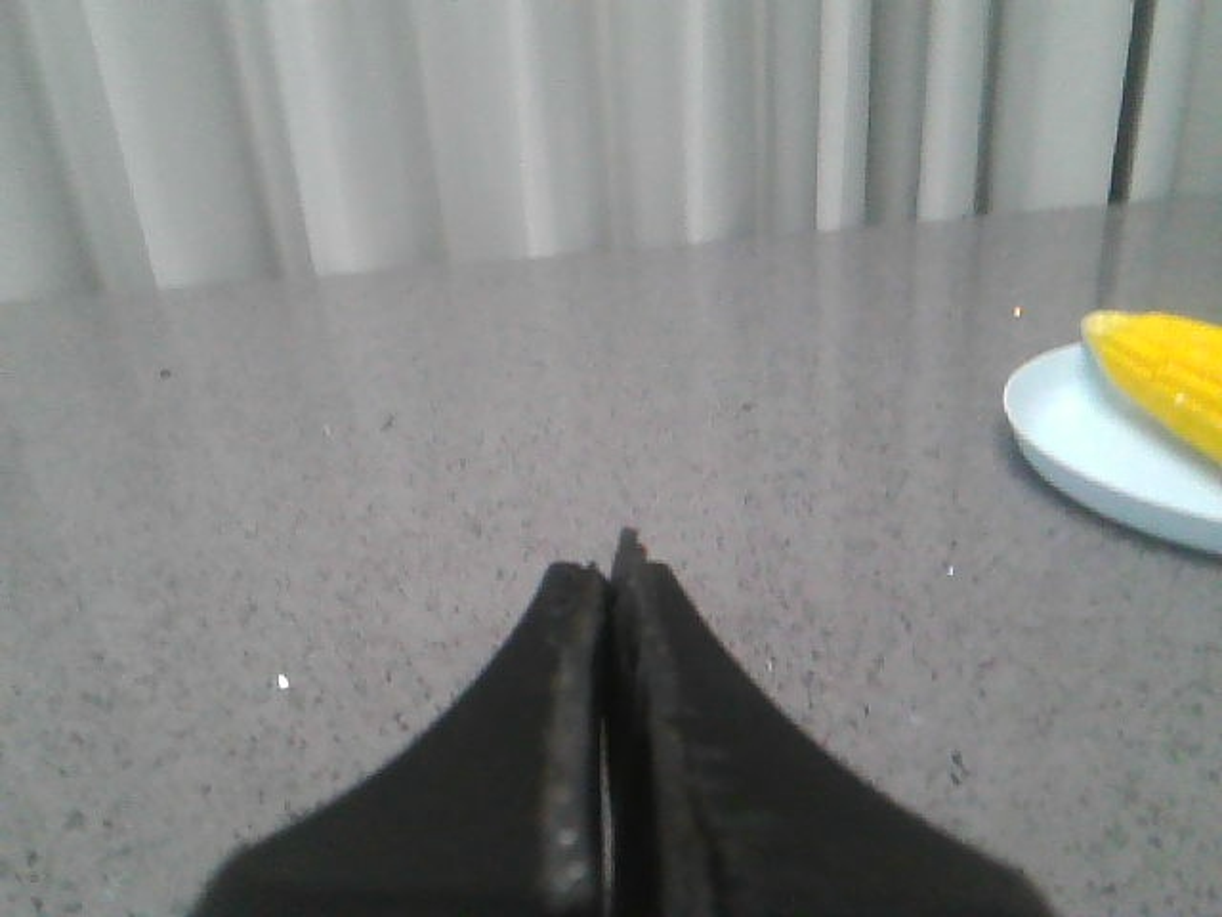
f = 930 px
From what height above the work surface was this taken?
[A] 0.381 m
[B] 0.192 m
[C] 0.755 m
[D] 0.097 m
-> [B] 0.192 m
